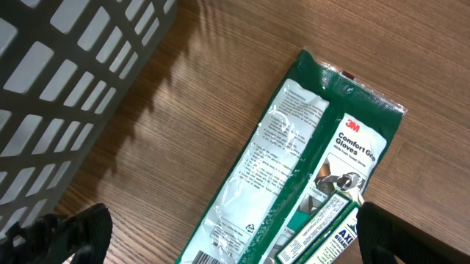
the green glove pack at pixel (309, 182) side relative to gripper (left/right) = Right.
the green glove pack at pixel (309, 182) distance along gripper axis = 11.9 cm.
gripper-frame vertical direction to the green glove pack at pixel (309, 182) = Down.
